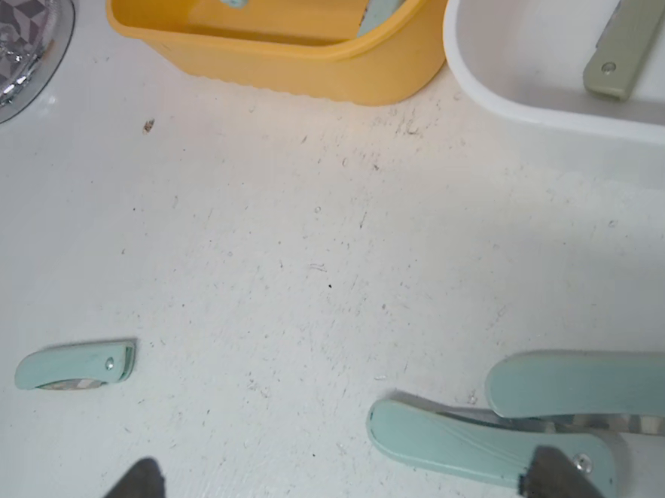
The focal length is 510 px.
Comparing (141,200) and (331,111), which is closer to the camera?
(331,111)

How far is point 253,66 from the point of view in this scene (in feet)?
0.921

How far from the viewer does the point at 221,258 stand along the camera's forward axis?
299 mm

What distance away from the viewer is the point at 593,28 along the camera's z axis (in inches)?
9.77

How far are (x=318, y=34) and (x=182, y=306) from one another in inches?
7.18

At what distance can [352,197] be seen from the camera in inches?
10.89

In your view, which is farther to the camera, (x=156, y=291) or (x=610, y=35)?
(x=156, y=291)

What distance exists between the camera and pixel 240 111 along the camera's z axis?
33.0cm

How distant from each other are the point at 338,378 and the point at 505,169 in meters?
0.124

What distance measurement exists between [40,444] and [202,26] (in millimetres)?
292

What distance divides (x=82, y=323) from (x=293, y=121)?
18.6cm

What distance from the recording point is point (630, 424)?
0.197 m

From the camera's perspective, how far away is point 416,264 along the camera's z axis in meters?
0.252

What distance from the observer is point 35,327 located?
13.61 inches

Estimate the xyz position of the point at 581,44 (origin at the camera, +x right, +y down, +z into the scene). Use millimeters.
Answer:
(122, -95, 249)

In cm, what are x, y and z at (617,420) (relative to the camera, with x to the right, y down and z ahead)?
(10.3, 5.7, 19.9)

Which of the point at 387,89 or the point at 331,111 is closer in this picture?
the point at 387,89

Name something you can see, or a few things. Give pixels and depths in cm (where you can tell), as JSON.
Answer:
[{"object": "yellow box", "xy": [336, 49], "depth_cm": 23.8}, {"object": "glass", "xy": [15, 62]}, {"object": "table", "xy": [259, 234], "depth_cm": 29.4}]
